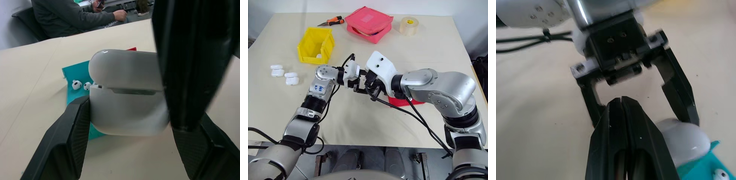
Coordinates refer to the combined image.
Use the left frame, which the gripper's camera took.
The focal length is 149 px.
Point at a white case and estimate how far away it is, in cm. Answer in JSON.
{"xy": [127, 101], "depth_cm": 8.3}
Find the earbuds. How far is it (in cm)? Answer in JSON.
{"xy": [80, 84], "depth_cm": 28.2}
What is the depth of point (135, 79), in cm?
7.6
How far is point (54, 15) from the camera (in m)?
0.855
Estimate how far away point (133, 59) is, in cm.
7.6
